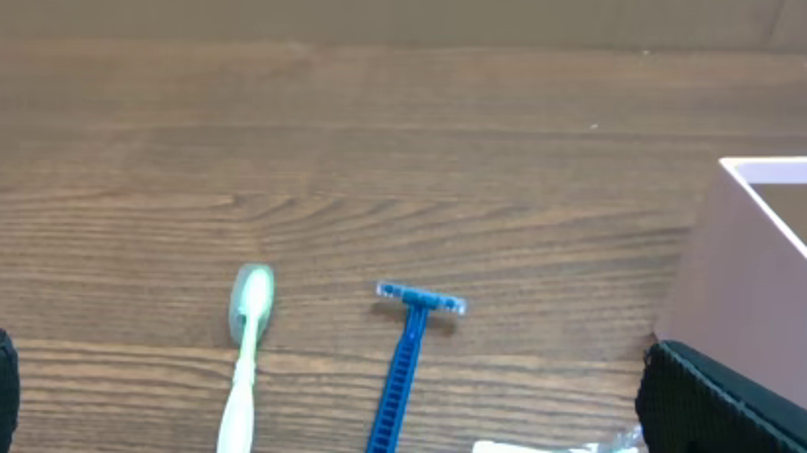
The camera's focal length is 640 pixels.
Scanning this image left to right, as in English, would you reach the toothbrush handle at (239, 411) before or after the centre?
before
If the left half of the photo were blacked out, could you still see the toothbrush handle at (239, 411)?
no
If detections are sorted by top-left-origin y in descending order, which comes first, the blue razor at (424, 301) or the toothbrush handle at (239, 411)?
the toothbrush handle
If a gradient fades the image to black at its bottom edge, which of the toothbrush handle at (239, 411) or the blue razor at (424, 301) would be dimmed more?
the toothbrush handle
